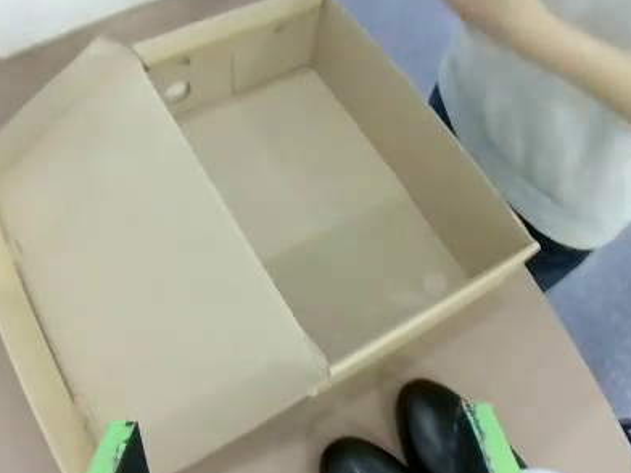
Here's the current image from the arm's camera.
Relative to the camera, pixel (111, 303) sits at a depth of 447 mm.
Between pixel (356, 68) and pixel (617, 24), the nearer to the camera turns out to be pixel (617, 24).
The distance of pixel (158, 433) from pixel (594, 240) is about 583 mm.
